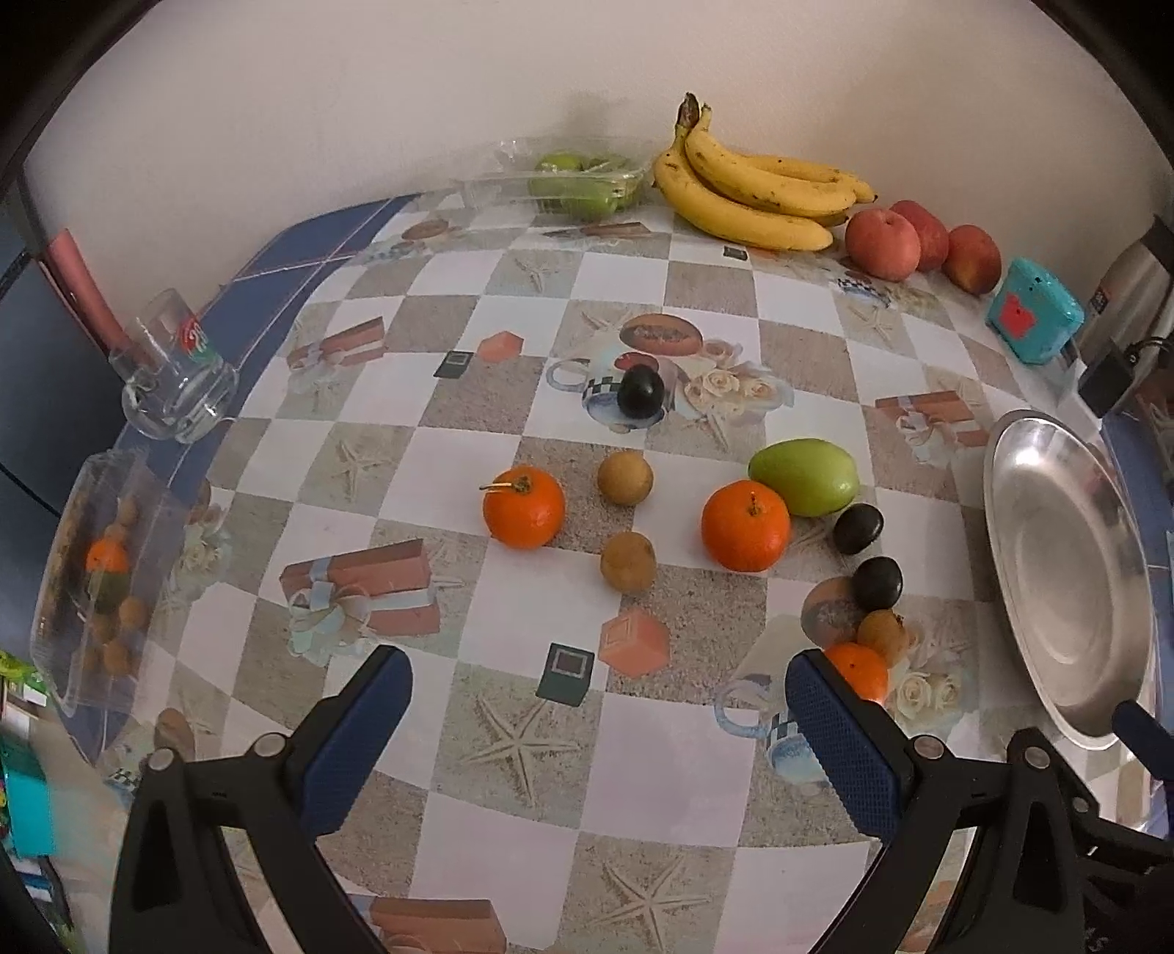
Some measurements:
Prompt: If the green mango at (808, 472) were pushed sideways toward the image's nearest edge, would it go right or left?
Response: right

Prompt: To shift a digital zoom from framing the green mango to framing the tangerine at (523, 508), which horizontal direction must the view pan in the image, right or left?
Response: left

